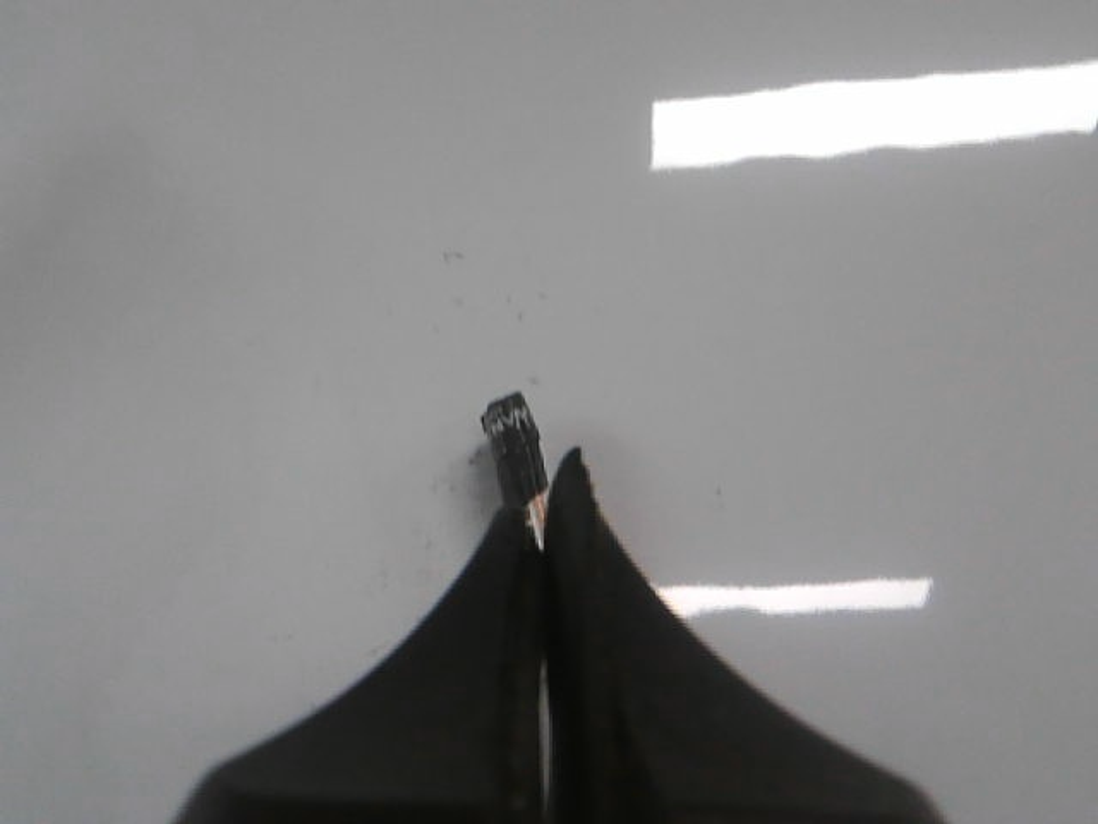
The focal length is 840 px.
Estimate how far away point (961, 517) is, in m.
0.340
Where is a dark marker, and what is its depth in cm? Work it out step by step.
Pixel: (513, 450)
Edge pixels: (500, 477), (543, 465)
Span in the image = sqrt((543 - 500)**2 + (477 - 465)**2) = 45 px
True span ~ 1.9 cm
Depth = focal length * true span / span in the image = 840 * 1.9 / 45 = 35.5 cm
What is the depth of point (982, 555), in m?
0.335
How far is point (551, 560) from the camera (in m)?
0.112
